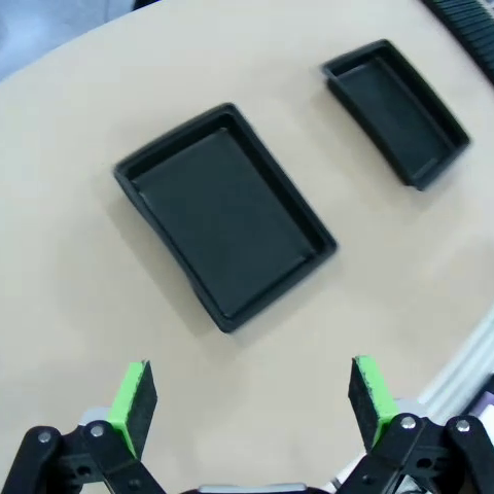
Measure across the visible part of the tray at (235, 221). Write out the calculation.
True size ~ 18.4 cm
Opposite edges: (169, 133), (283, 292)
Size in pixels = sqrt((283 - 169)**2 + (292 - 133)**2) = 196 px
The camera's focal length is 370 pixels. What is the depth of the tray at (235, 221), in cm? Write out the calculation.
Distance from the camera = focal length * true size / size in pixels = 370 * 18.4 / 196 = 34.7 cm
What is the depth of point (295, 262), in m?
0.372
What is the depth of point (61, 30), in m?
1.324
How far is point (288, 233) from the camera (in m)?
0.375
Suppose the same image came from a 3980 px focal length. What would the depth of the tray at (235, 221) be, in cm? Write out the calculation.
Distance from the camera = focal length * true size / size in pixels = 3980 * 18.4 / 196 = 373.6 cm
